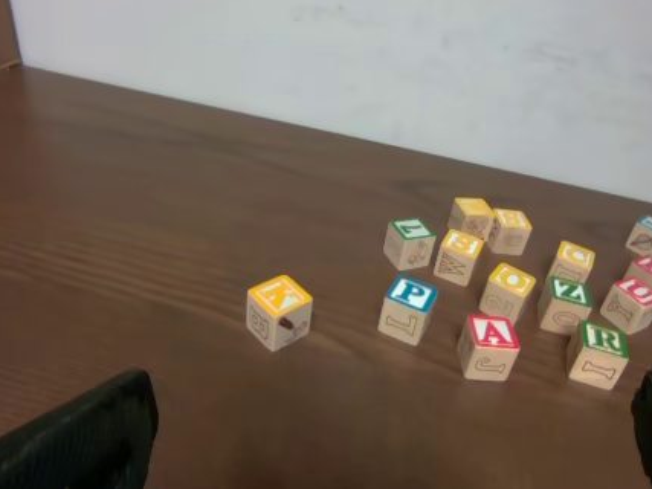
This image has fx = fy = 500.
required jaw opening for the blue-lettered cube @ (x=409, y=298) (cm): 3.2
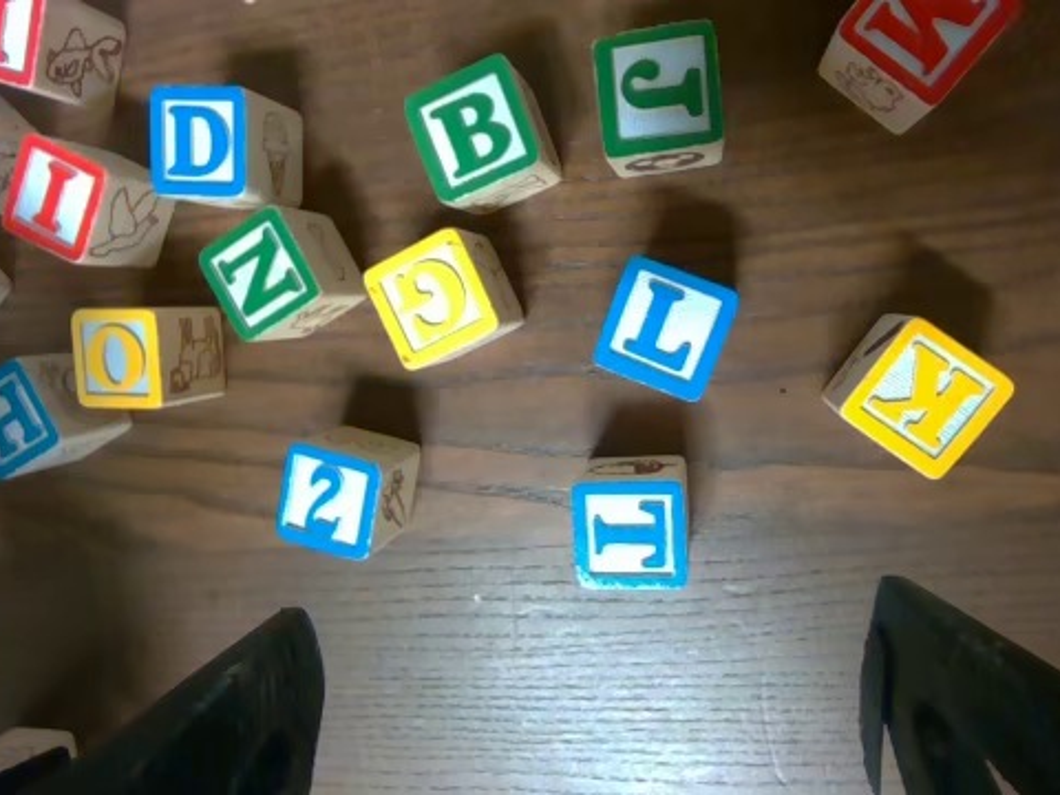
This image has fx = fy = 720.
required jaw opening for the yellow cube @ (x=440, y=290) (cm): 3.6
